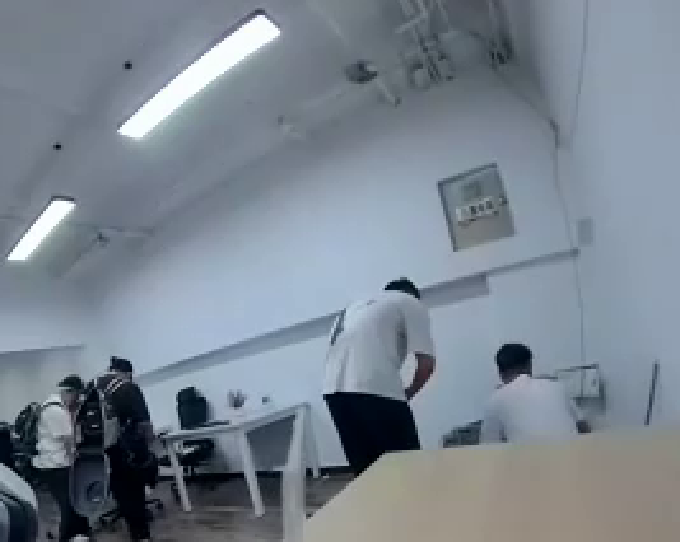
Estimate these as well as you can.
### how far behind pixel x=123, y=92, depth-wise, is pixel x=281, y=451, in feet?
approx. 2.4ft

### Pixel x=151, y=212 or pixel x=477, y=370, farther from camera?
pixel x=151, y=212

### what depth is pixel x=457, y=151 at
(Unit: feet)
approx. 9.9ft

